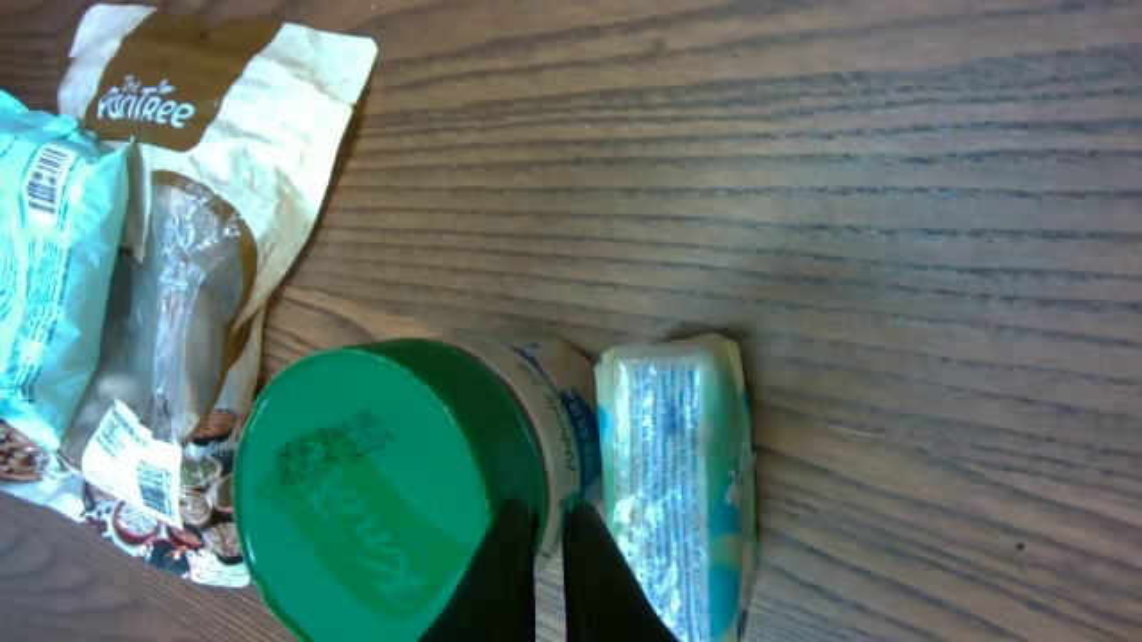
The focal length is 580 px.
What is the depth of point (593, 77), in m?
0.183
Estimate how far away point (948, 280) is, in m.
0.147
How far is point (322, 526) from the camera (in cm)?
11.6
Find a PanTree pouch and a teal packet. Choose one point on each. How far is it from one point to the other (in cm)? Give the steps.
PanTree pouch: pixel (227, 95), depth ≈ 20.9 cm
Teal packet: pixel (61, 175), depth ≈ 21.1 cm
Difference in the image plane ≈ 6.9 cm
Depth difference = 21.1 - 20.9 = 0.2 cm
Total distance = √(difference in the image plane² + depth difference²) = √(6.9² + 0.2²) = 6.9 cm
